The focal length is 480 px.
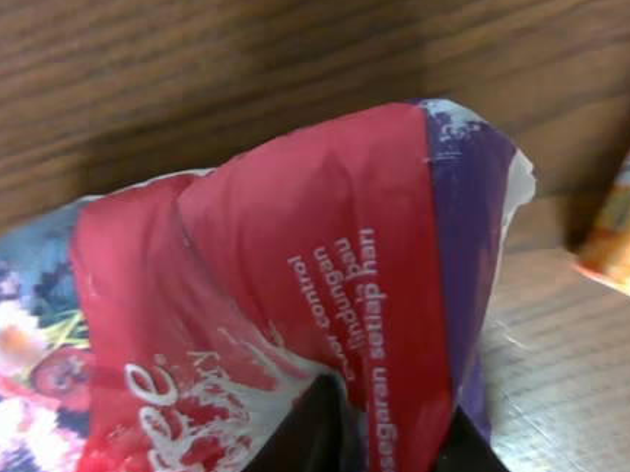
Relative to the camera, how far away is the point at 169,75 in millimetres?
141

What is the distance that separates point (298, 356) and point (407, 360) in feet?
0.07

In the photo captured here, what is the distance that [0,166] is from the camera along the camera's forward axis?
15.2 centimetres

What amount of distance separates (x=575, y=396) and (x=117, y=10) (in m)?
0.18

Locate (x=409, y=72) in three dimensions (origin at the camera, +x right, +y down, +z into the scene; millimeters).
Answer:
(27, -46, 131)

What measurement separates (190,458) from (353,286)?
55 millimetres

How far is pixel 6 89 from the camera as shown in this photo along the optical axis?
148mm

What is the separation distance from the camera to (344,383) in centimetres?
7.5

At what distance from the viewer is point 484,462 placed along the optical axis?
0.195 ft

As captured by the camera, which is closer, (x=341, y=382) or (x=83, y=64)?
(x=341, y=382)

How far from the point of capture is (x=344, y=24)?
0.13 m

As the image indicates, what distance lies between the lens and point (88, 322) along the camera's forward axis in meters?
0.11

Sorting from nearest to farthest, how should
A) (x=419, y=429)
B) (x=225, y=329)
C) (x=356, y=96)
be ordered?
(x=419, y=429) → (x=225, y=329) → (x=356, y=96)

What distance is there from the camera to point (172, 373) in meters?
0.10

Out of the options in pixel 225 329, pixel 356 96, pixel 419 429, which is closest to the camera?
pixel 419 429

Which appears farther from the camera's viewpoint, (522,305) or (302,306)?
(522,305)

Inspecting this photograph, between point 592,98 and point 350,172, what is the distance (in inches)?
3.69

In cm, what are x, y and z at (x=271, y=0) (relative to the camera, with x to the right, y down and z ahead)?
(-1.2, -6.6, 13.4)

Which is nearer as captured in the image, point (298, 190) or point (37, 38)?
point (298, 190)

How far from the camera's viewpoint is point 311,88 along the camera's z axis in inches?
5.34

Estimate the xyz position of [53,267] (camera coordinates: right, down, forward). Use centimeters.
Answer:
(-5.8, 0.7, 11.3)

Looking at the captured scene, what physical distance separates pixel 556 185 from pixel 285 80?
0.08 m

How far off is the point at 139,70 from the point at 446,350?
121 millimetres
